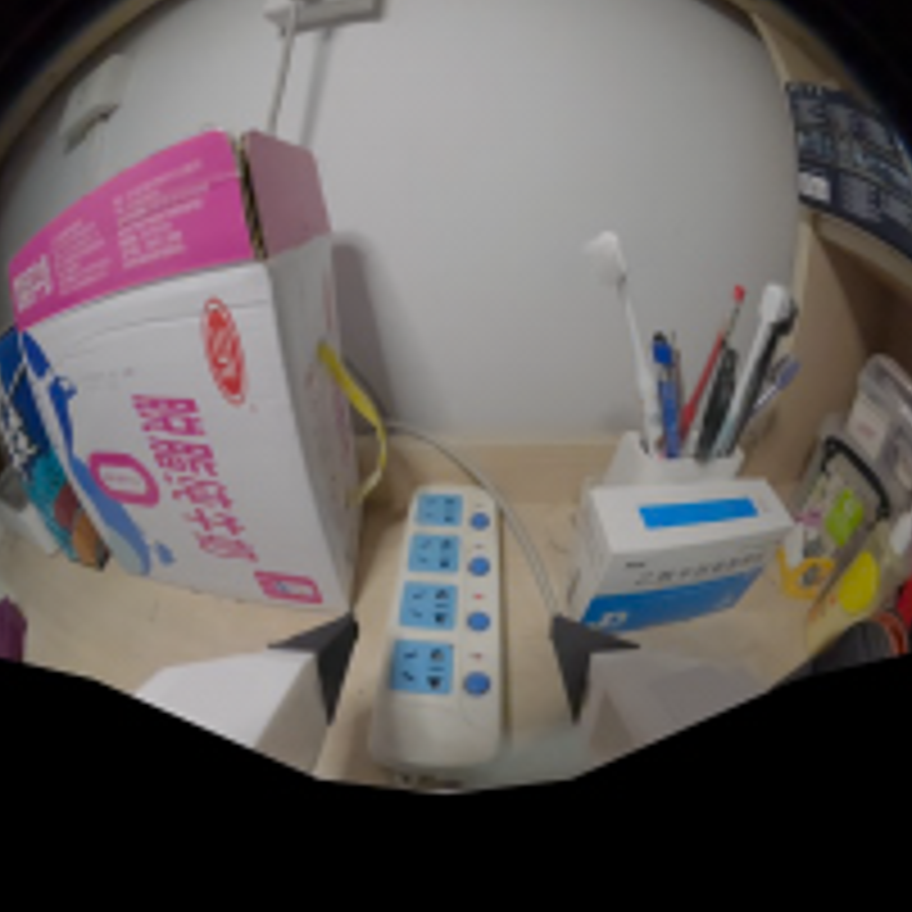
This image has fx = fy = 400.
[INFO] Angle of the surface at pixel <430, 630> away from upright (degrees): 88
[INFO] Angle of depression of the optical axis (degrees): 38
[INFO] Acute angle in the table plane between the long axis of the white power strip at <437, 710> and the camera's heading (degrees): 1
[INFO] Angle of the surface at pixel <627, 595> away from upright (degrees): 0
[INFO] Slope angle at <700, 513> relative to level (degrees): 6
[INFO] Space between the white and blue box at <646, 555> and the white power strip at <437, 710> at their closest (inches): 1.7
